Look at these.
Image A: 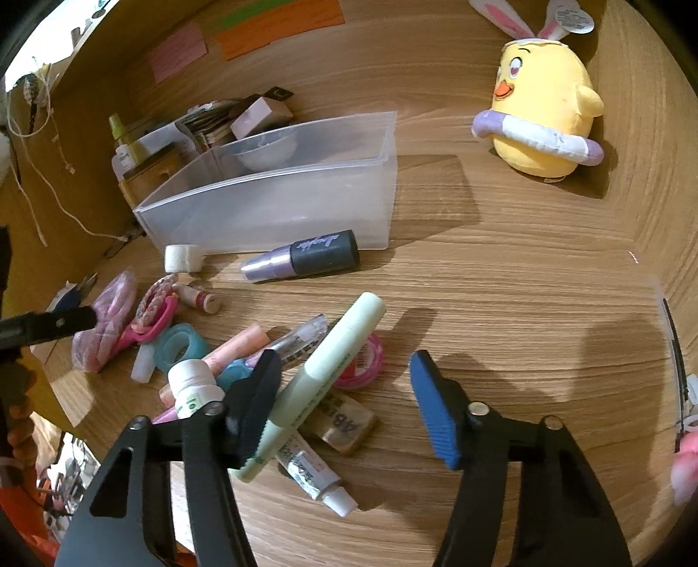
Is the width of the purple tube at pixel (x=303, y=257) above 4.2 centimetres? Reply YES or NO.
NO
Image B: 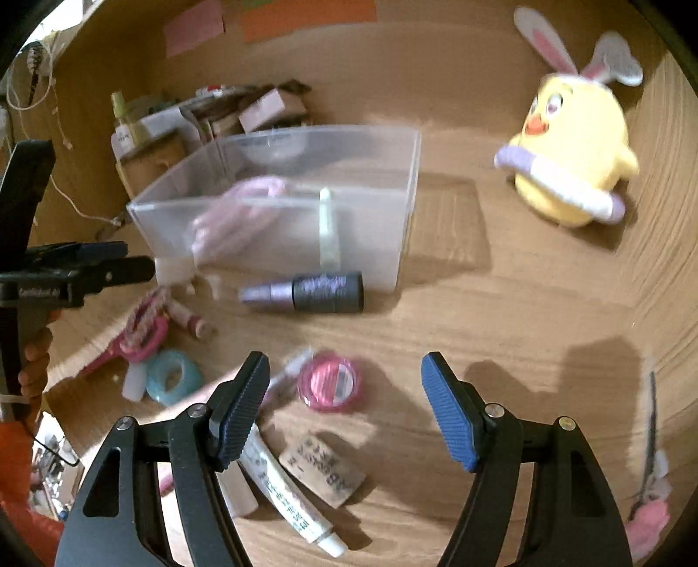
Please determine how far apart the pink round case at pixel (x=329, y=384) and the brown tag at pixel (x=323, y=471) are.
About 4.9 centimetres.
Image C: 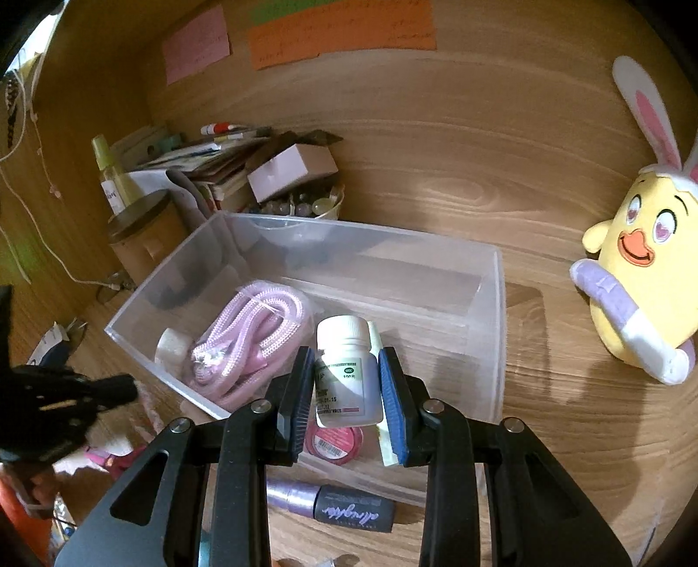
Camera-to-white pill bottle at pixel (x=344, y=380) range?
I'd estimate 10.1 centimetres.
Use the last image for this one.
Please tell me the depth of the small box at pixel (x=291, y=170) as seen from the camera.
23.8 centimetres.
